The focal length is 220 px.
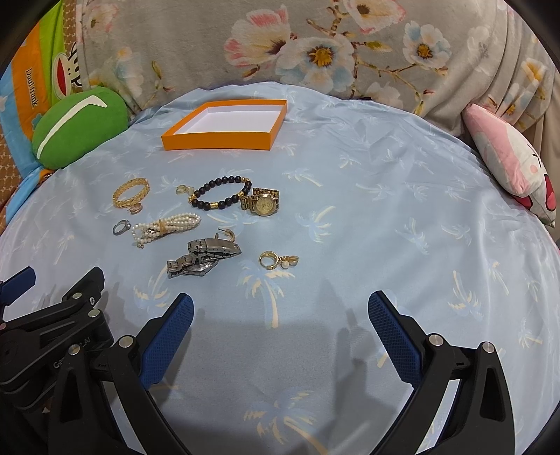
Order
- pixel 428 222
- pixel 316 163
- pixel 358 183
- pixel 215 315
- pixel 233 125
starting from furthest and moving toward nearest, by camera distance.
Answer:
1. pixel 233 125
2. pixel 316 163
3. pixel 358 183
4. pixel 428 222
5. pixel 215 315

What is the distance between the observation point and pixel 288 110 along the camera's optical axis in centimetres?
45.3

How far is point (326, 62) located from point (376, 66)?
14.7 centimetres

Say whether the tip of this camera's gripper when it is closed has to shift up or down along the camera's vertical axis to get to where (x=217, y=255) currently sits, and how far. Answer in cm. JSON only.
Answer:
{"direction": "up", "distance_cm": 2.1}

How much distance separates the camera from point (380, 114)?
44.4cm

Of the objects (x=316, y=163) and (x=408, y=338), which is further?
(x=316, y=163)

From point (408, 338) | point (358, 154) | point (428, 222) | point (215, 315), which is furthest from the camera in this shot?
point (358, 154)

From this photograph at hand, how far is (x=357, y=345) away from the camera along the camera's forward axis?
122 mm

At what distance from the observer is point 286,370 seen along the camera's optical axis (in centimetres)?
11.1

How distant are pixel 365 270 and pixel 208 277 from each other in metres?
0.125

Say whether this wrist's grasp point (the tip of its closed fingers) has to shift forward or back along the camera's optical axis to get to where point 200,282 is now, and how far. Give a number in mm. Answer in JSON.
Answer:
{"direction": "forward", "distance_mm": 25}

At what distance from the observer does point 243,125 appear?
406 millimetres

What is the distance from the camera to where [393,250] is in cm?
18.1

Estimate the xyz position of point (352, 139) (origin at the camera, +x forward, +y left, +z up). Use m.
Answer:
(0.377, -0.138, 0.187)

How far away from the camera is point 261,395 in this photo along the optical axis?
0.099 metres

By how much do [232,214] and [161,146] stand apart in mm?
285

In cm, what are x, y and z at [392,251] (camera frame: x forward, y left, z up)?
(18.0, -10.1, -1.5)

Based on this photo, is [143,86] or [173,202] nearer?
[173,202]

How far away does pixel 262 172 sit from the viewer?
0.274m

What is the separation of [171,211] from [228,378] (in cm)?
17.8

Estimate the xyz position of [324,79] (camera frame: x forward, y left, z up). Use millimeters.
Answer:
(485, -120, 436)

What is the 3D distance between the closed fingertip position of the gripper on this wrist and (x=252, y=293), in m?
0.030

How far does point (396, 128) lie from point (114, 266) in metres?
0.548

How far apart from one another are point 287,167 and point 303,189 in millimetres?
59

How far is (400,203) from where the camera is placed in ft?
0.770

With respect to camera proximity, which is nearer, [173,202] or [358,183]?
[173,202]

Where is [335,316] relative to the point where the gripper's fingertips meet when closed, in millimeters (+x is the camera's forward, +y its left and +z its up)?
(8, -36, -19)
